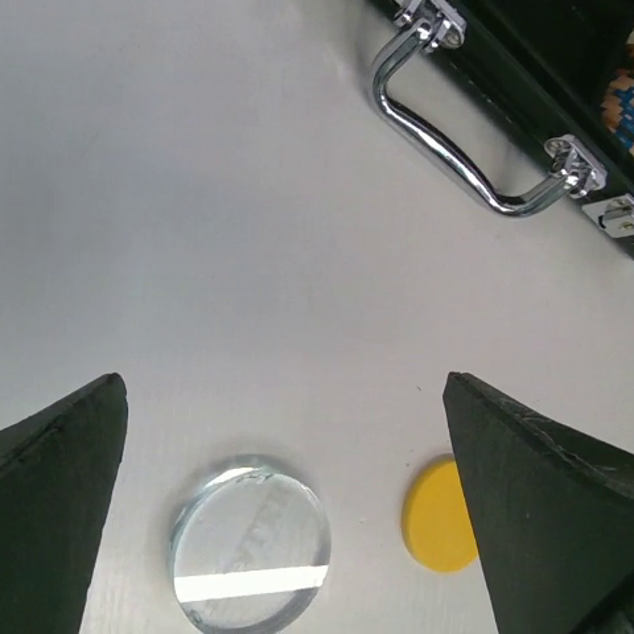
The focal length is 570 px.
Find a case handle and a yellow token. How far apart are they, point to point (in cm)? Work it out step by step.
Case handle: pixel (579, 177), depth ≈ 24.6 cm
Yellow token: pixel (439, 538), depth ≈ 25.2 cm
Gap in the image plane ≈ 17.0 cm
Depth gap = 25.2 − 24.6 = 0.6 cm
Total distance = √(gap in the image plane² + depth gap²) = √(17.0² + 0.6²) = 17.0 cm
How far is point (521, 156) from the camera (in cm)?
27.5
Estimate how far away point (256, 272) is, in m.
0.218
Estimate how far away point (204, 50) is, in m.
0.208
